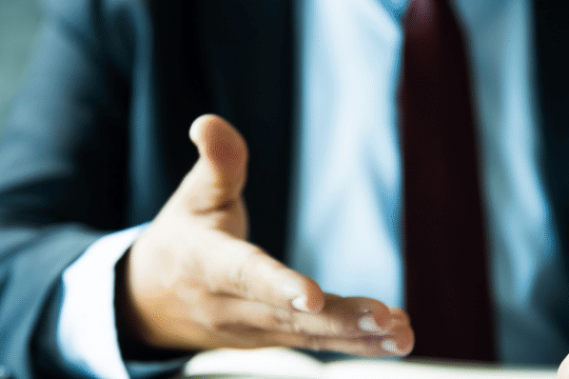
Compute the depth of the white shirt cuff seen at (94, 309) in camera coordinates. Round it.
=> 89 cm
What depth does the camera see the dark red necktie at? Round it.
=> 112 cm
